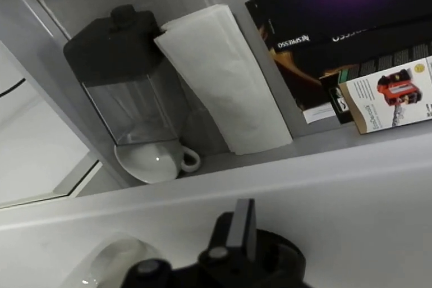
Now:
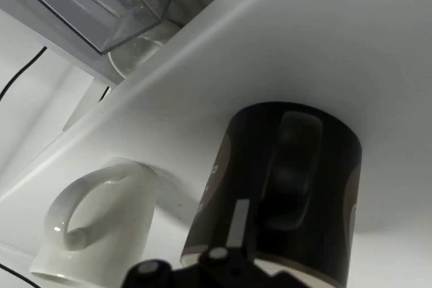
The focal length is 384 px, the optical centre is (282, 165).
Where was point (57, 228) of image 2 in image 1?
[86, 282]
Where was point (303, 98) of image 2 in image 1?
[282, 234]
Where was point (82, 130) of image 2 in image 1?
[105, 208]
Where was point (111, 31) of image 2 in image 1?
[133, 133]
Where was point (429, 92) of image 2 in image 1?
[350, 249]
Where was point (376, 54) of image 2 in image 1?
[329, 226]
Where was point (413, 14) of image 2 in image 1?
[351, 216]
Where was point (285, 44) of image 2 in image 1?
[285, 208]
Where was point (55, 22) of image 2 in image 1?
[81, 108]
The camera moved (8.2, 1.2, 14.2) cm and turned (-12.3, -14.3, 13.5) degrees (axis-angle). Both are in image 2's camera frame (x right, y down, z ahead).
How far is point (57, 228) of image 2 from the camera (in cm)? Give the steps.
Same point in image 1: (86, 282)
Lens distortion: small
Without the rotation = (86, 282) rotated by (12.3, 14.3, -13.5) degrees = (220, 217)
Disparity in x = 220 - 57 = 163 px
Pixels from centre = 220 - 282 = -62 px
Depth = (focal length · move right - pixels from centre · move ahead) / disparity = (384 · 8.2 - (-62) · 14.2) / 163 = (3148.8 - (-880.4)) / 163 = 4029.2 / 163 = 24.7 cm
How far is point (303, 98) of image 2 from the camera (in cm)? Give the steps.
Same point in image 1: (282, 234)
Lens distortion: small
Without the rotation = (282, 234) rotated by (12.3, 14.3, -13.5) degrees = (385, 139)
Disparity in x = 385 - 303 = 82 px
Pixels from centre = 385 - 282 = 103 px
Depth = (focal length · move right - pixels from centre · move ahead) / disparity = (384 · 8.2 - 103 · 14.2) / 82 = (3148.8 - 1462.6) / 82 = 1686.2 / 82 = 20.6 cm
